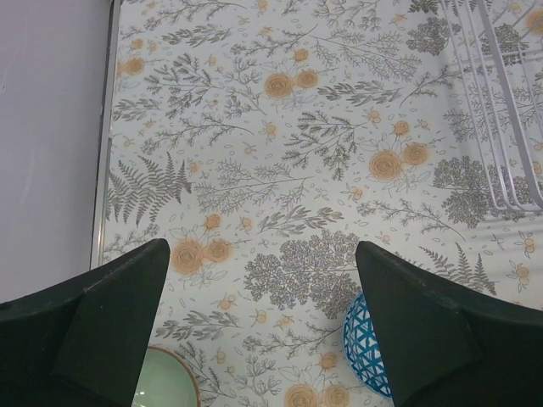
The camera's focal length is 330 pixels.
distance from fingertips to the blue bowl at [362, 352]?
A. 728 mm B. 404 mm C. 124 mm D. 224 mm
D

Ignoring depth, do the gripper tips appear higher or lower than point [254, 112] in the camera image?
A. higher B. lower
B

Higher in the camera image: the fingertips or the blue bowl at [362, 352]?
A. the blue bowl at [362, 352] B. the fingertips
B

